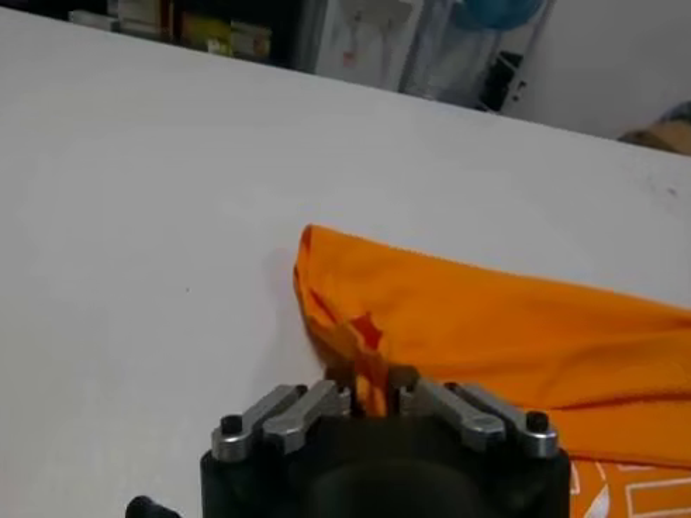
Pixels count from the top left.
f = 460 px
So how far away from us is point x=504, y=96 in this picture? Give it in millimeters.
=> 1760
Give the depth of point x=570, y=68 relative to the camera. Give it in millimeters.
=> 2006
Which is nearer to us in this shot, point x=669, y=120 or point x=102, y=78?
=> point x=102, y=78
